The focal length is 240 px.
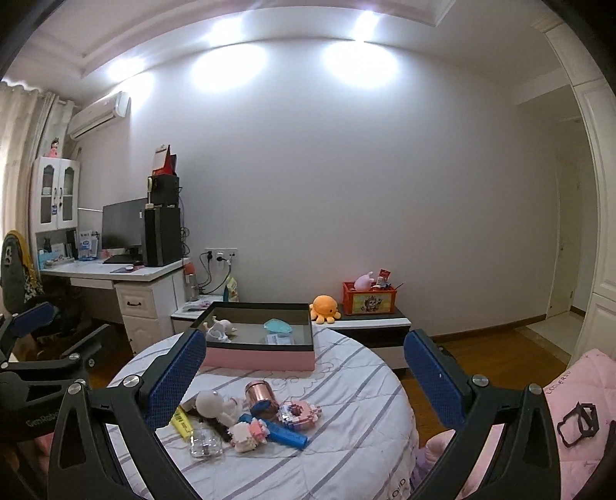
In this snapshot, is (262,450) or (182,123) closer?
(262,450)

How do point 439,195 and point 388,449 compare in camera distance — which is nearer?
point 388,449

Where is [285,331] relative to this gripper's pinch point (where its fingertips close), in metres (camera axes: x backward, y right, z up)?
(-0.405, -0.042, -0.120)

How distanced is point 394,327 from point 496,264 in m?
1.29

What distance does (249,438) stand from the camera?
9.40 inches

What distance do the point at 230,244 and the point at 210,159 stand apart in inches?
24.90

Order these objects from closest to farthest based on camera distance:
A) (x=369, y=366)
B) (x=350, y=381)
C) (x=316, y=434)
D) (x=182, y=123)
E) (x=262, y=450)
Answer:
(x=262, y=450) → (x=316, y=434) → (x=350, y=381) → (x=369, y=366) → (x=182, y=123)

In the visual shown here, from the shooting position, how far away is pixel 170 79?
1.34m

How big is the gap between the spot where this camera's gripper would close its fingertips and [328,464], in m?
0.23

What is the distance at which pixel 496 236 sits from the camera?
1565mm

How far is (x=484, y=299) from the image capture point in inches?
65.67

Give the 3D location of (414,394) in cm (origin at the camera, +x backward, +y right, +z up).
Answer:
(-114.7, 66.6, -77.8)

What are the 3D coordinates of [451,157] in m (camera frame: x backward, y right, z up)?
(-1.463, 1.164, 0.834)

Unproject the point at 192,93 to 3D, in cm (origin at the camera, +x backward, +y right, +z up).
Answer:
(-137.5, -88.2, 135.8)

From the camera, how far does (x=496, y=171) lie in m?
1.46

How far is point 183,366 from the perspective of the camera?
3.23 inches

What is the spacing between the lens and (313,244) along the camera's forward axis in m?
1.59

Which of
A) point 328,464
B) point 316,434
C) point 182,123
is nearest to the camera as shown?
point 328,464

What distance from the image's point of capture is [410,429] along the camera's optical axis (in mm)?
260

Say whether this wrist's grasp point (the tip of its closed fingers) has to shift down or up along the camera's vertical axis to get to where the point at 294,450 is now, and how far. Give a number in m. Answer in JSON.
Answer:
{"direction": "down", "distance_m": 0.209}

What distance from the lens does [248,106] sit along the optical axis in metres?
1.41

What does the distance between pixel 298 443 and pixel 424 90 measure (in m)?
2.21

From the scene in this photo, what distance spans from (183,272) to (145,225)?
0.42 m

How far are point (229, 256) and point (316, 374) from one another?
132.7cm

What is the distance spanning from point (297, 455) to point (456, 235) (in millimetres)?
1867

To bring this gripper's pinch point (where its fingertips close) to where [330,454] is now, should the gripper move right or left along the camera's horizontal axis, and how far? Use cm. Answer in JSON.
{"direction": "right", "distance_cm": 3.5}
